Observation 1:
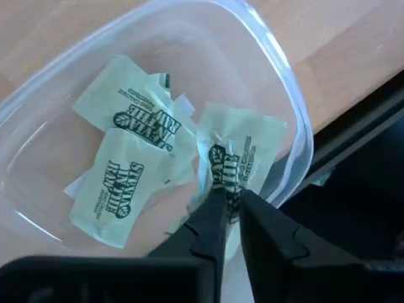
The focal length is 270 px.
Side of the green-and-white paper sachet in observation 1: left.
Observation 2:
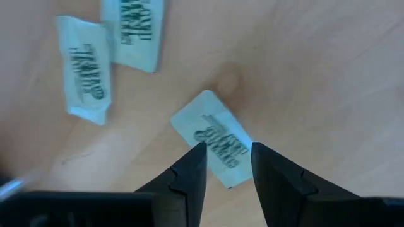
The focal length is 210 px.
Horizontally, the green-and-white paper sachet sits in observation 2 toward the left.
